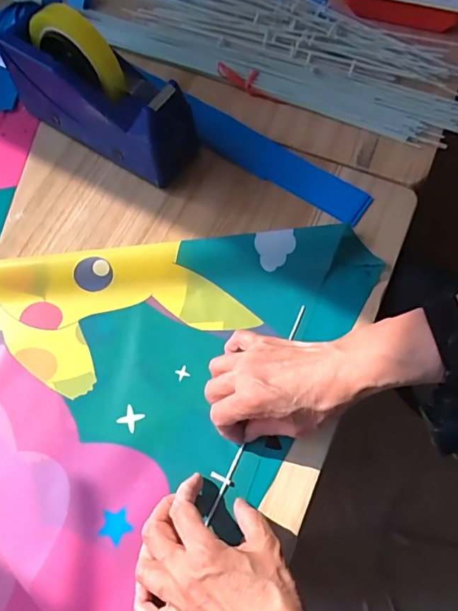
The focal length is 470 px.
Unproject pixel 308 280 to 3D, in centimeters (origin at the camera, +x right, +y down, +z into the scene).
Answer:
(7.6, -2.4, 45.2)

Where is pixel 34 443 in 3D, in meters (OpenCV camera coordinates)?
(-0.168, 0.119, 0.406)

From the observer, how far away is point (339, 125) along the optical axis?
531 mm

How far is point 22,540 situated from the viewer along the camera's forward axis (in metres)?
0.38

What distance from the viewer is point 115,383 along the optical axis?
42.6 centimetres

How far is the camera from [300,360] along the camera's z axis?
347mm

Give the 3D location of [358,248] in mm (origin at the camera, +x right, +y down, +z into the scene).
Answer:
(129, -57, 469)

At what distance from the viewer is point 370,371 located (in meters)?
0.32

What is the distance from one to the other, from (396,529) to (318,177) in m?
0.65

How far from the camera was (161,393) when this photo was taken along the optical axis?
42.1 cm

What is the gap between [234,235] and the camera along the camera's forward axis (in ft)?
1.52

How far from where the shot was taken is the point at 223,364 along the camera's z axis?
393 millimetres

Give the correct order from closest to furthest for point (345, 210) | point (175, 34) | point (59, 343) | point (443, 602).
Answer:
point (59, 343) → point (345, 210) → point (175, 34) → point (443, 602)

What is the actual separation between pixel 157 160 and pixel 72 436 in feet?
0.89

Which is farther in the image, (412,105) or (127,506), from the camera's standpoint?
(412,105)

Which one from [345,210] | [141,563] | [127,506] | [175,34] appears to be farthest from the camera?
[175,34]

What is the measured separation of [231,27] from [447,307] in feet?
1.51

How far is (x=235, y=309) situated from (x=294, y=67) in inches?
12.26

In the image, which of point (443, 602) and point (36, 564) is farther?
point (443, 602)

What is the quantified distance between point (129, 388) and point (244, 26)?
461 millimetres

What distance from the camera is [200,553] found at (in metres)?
0.31

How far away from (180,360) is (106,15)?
475 mm

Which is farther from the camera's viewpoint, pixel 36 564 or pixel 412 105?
pixel 412 105
